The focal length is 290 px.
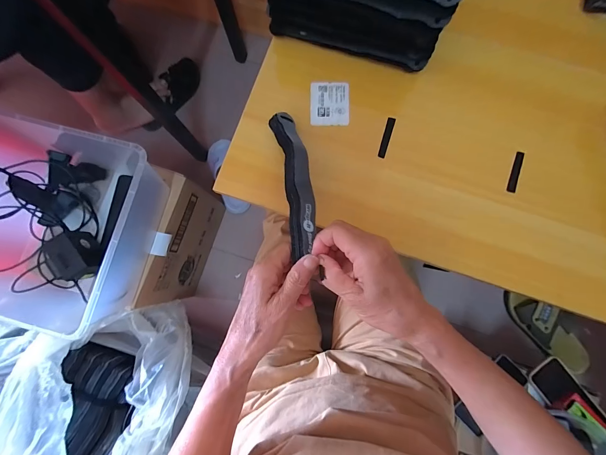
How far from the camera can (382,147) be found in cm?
36.5

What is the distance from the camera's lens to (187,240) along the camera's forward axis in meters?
0.70

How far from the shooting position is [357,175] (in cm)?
35.9

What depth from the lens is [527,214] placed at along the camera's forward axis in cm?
34.9

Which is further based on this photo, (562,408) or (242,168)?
(562,408)

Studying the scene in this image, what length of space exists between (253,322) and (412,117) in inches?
12.55

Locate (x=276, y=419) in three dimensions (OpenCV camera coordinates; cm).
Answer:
(-3.3, 23.2, 35.3)

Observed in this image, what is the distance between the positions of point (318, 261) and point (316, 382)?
214 millimetres

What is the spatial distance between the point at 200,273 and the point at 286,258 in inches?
24.41

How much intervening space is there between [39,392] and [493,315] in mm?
1022

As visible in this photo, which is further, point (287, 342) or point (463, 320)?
point (463, 320)

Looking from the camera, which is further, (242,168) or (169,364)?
(169,364)

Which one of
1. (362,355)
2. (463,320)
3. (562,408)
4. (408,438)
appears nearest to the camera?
(408,438)

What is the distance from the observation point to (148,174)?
478 mm

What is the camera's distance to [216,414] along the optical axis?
0.25 m

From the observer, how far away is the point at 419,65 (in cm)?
36.0

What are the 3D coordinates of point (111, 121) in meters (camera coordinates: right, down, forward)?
(-0.546, -0.303, 0.833)

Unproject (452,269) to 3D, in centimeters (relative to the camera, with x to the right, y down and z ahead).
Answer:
(18.1, 5.0, 35.4)

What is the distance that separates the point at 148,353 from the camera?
1.814 ft

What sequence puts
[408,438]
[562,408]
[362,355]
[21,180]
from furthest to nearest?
1. [562,408]
2. [21,180]
3. [362,355]
4. [408,438]

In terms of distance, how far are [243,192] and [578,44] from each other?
505mm

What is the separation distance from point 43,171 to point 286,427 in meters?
0.63

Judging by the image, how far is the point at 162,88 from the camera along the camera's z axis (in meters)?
0.89
